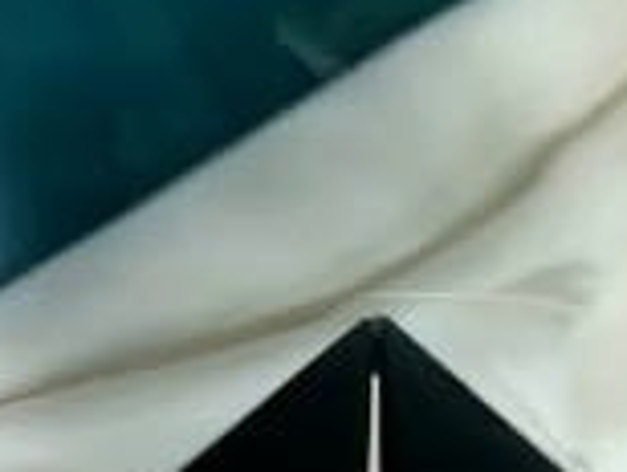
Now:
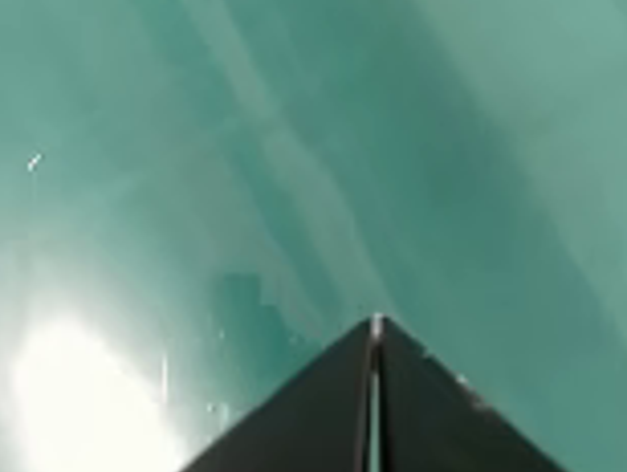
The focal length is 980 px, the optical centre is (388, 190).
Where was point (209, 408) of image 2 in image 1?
out of view
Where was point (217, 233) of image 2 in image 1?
out of view
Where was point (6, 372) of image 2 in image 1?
out of view
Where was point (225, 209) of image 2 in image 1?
out of view
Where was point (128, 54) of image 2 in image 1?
out of view
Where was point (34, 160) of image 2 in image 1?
out of view
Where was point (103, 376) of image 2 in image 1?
out of view
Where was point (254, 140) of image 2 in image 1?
out of view
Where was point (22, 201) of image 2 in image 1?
out of view
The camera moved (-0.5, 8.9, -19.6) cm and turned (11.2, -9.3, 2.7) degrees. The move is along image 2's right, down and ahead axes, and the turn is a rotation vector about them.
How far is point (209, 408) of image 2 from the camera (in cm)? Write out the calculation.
In image 1: out of view, so can't triangulate
Estimated depth ≈ 39.7 cm
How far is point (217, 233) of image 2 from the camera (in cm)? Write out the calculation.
In image 1: out of view, so can't triangulate
Estimated depth ≈ 40.6 cm
